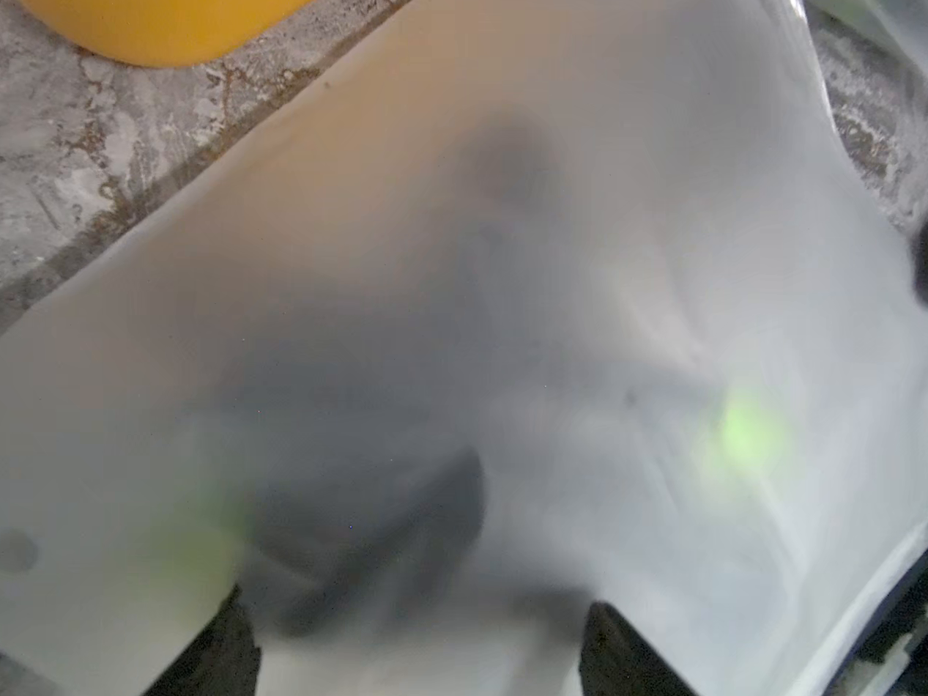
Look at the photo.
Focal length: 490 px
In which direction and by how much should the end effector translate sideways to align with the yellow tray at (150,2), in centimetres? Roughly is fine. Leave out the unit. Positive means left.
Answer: 6
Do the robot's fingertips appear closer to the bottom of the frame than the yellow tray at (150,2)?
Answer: yes
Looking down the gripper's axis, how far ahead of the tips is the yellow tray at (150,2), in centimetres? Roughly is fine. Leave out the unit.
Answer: 7
